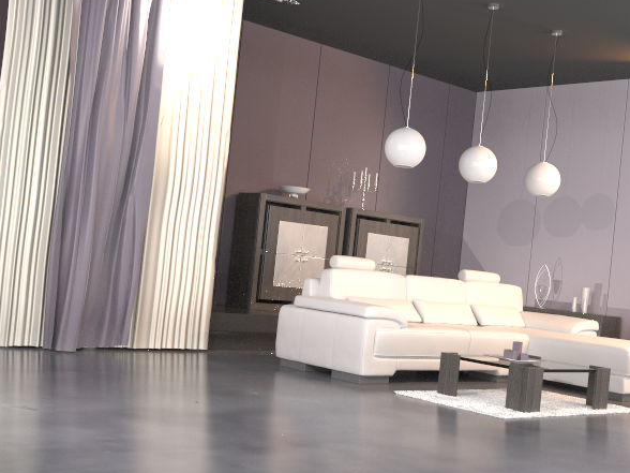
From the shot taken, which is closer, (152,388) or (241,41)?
(152,388)

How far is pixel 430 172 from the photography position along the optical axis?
10818 mm

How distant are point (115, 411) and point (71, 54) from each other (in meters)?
2.98

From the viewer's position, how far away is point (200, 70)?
24.0ft

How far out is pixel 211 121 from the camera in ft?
24.4

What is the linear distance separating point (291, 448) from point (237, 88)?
221 inches

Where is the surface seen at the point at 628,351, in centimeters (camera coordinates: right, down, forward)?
(227, 83, 685)

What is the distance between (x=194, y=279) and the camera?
7394mm

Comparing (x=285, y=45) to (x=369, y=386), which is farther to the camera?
(x=285, y=45)

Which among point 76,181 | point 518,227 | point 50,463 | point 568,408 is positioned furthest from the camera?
point 518,227

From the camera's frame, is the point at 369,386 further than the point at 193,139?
No

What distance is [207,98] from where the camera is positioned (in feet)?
24.2

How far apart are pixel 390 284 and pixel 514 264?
362cm

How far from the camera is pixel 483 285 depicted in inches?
323

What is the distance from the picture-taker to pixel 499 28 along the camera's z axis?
837 centimetres

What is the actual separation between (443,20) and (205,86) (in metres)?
2.30

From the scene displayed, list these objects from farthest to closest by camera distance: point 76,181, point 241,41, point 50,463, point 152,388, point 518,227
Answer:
1. point 518,227
2. point 241,41
3. point 76,181
4. point 152,388
5. point 50,463

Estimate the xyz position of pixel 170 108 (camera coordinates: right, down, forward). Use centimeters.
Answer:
(-108, -96, 717)

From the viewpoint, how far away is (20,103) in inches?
252

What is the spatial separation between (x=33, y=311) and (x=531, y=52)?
5269 millimetres

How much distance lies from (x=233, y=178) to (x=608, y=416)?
4.36 meters

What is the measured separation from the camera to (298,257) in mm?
9035

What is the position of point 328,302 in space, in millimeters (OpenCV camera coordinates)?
(94, 464, 6616)
